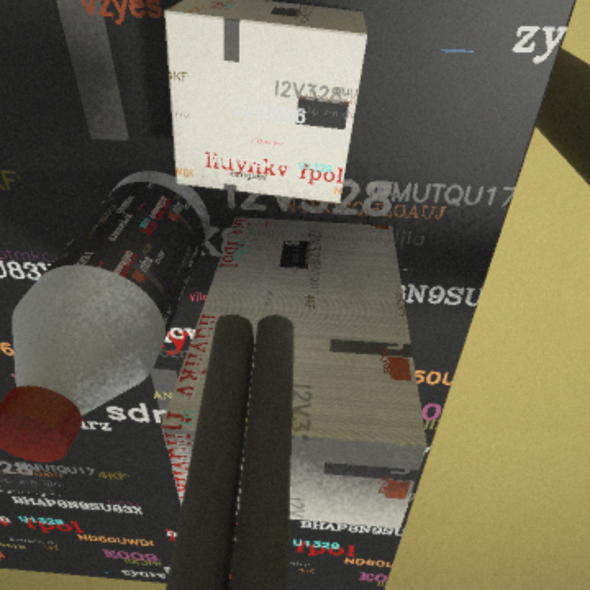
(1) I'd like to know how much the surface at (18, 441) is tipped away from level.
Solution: about 0 deg
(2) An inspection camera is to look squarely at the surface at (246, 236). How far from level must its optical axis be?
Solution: about 0 deg
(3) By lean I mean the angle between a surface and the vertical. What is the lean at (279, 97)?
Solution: about 90 deg
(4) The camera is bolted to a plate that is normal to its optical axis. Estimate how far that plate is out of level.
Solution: about 39 deg
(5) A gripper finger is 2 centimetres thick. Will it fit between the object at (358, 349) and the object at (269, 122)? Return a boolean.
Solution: true
